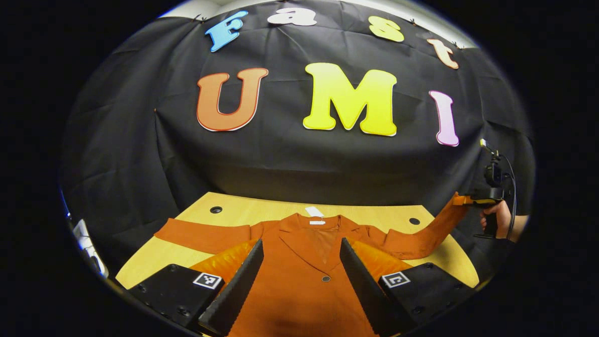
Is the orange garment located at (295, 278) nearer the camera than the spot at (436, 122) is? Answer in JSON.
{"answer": true}
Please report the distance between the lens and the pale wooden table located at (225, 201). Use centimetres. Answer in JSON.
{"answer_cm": 62.5}
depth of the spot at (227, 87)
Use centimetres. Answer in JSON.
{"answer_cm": 50.9}
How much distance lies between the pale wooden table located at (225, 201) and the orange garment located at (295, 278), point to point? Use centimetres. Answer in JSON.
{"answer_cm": 49.2}
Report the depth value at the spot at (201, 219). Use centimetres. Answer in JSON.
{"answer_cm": 49.6}
